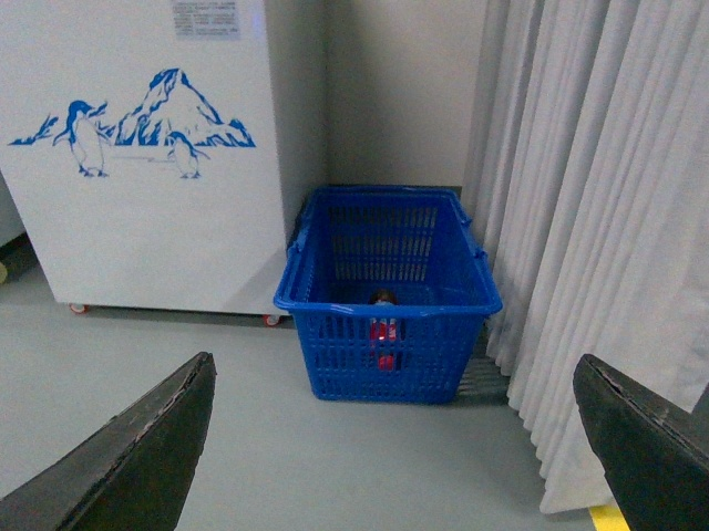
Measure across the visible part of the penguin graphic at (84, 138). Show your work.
Actual span ≈ 9.1 cm
Edges: (54, 137), (108, 139)
Apparent span = √((108 − 54)² + (139 − 137)²) = 54 px
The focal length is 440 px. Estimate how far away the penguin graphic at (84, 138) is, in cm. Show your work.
Distance from the camera = focal length × actual span / apparent span = 440 × 9.1 / 54 = 74.1 cm
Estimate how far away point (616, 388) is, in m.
0.09
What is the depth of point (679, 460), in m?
0.07
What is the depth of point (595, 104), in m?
0.49
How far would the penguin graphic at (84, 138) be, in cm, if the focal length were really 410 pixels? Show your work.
Distance from the camera = focal length × actual span / apparent span = 410 × 9.1 / 54 = 69.1 cm
